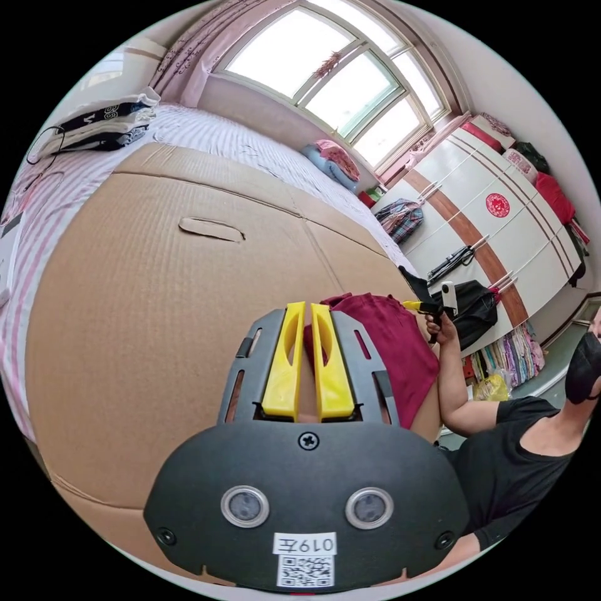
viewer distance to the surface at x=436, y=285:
314.2 cm
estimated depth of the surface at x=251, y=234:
54.2 cm
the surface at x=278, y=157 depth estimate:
164.8 cm
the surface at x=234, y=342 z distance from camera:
33.4 cm
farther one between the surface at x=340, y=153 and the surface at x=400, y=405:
the surface at x=340, y=153
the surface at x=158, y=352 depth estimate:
23.3 cm
